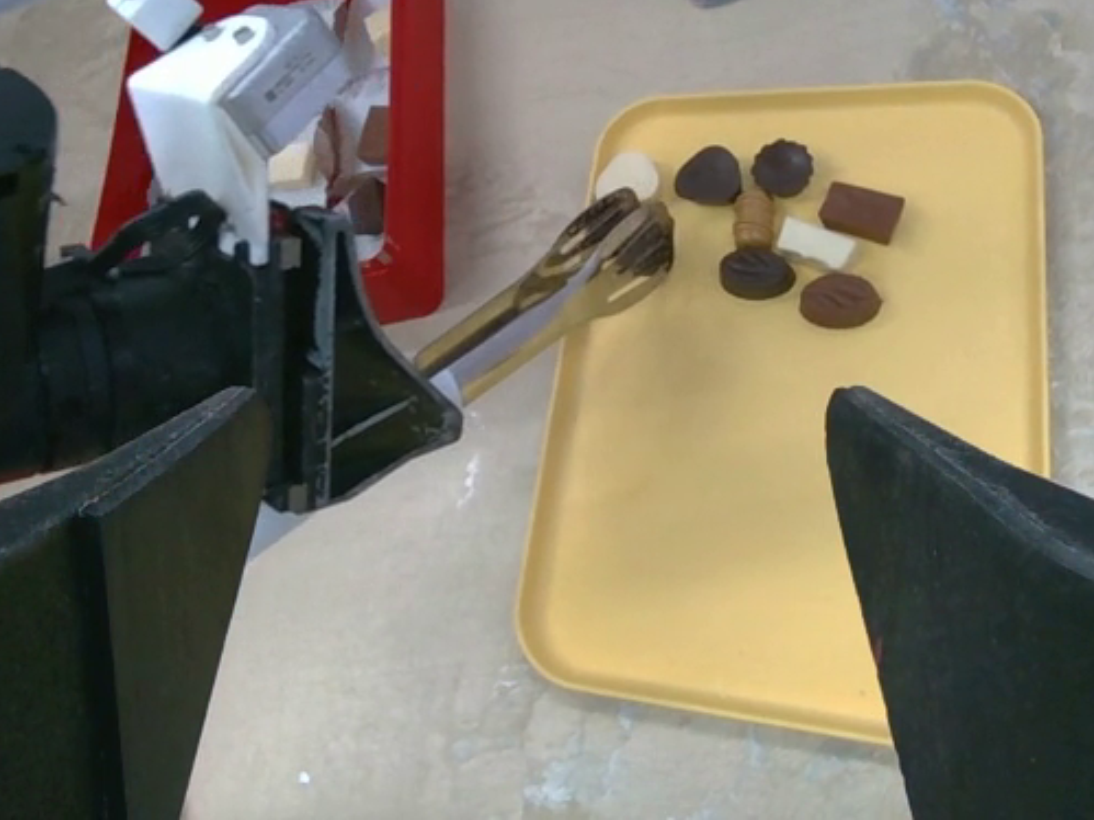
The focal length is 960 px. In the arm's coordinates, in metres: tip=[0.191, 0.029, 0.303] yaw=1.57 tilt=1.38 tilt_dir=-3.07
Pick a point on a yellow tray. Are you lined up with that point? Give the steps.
Yellow tray: at (689, 606)
Spot straight below the gripper: (780, 645)
Offset right in the image ≈ -0.037 m
Offset up in the image ≈ 0.019 m
Image right, in the arm's axes = (cos(yaw), sin(yaw)) = (cos(1.57), sin(1.57)) = (0.001, 1.000)
Image up, in the arm's axes = (-sin(yaw), cos(yaw)) = (-1.000, 0.001)
Move = offset right × image right + offset up × image up = -0.037 × (0.001, 1.000) + 0.019 × (-1.000, 0.001) = (-0.019, -0.037) m
Goal = tip + move = (0.191, 0.029) + (-0.019, -0.037) = (0.172, -0.008) m
Distance to move = √((-0.019)² + (-0.037)²) = 0.042 m
Lined up (within 0.02 m)? 0.042 ≥ 0.02, so no
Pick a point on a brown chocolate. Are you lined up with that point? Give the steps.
Brown chocolate: at (856, 211)
Spot straight below the gripper: (780, 645)
Offset right in the image ≈ 0.058 m
Offset up in the image ≈ 0.191 m
Image right, in the arm's axes = (cos(yaw), sin(yaw)) = (cos(1.57), sin(1.57)) = (0.001, 1.000)
Image up, in the arm's axes = (-sin(yaw), cos(yaw)) = (-1.000, 0.001)
Move = offset right × image right + offset up × image up = 0.058 × (0.001, 1.000) + 0.191 × (-1.000, 0.001) = (-0.191, 0.058) m
Goal = tip + move = (0.191, 0.029) + (-0.191, 0.058) = (0.000, 0.087) m
Distance to move = √((-0.191)² + 0.058²) = 0.200 m
Lined up (within 0.02 m)? 0.200 ≥ 0.02, so no
